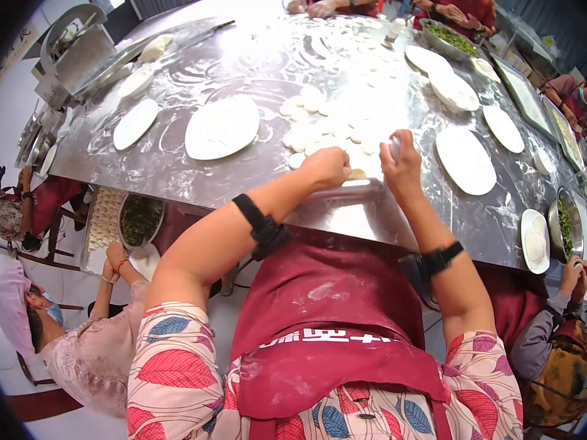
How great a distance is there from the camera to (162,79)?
570 millimetres

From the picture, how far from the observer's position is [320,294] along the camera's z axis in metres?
0.367

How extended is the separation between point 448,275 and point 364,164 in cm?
26.6

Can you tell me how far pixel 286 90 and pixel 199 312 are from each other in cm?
52.7

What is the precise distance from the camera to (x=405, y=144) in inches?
11.90

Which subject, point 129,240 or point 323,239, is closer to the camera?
point 323,239

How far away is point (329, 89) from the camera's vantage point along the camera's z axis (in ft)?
1.625

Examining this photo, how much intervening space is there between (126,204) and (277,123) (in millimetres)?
702

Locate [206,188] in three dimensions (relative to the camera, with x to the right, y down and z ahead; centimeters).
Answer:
(-18.4, -6.6, 44.7)

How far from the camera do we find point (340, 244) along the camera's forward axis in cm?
44.9

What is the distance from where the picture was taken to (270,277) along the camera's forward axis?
1.410 ft

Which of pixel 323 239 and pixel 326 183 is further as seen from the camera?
pixel 323 239

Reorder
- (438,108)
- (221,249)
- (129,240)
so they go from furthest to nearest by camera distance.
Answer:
(129,240)
(438,108)
(221,249)

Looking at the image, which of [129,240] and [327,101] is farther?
[129,240]

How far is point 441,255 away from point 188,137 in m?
0.562

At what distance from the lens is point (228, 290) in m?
0.917

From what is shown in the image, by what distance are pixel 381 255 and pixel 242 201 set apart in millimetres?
286

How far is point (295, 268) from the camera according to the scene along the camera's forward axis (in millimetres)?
433

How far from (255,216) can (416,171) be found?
25.2 cm

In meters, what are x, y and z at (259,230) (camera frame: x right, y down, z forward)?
(-0.043, 0.013, 0.284)

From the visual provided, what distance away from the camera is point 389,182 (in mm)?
339

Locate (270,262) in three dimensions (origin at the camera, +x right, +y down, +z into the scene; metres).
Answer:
(-0.048, 0.086, 0.451)

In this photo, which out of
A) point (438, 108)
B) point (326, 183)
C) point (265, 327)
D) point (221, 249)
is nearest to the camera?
point (221, 249)
